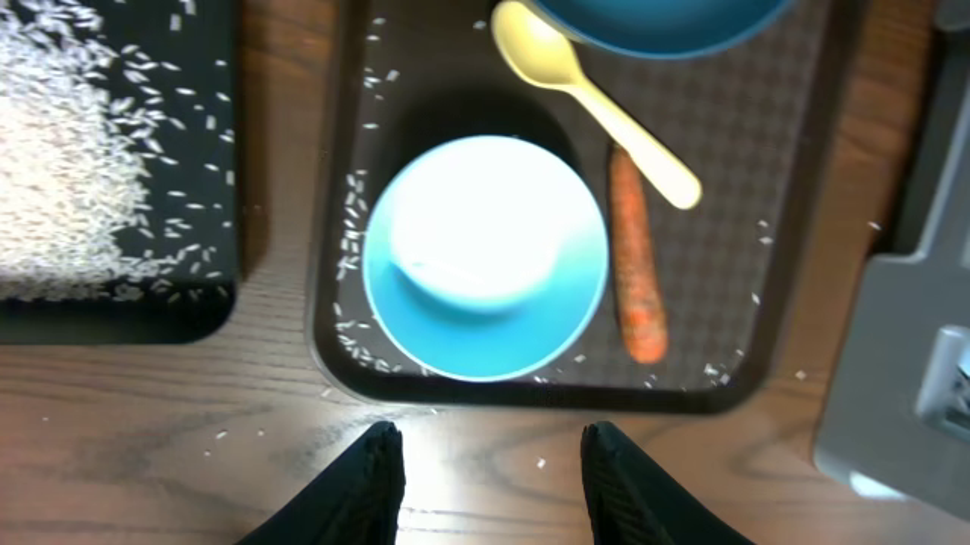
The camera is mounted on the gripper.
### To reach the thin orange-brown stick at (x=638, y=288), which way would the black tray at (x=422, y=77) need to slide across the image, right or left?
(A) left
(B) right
(B)

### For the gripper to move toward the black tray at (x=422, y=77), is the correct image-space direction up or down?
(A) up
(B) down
(A)

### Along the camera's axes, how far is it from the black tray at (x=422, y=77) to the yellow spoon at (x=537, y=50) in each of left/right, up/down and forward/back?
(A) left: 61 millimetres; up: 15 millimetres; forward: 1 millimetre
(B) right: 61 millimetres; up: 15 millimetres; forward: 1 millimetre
(B)

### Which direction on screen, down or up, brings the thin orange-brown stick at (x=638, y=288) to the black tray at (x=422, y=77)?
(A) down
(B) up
(B)

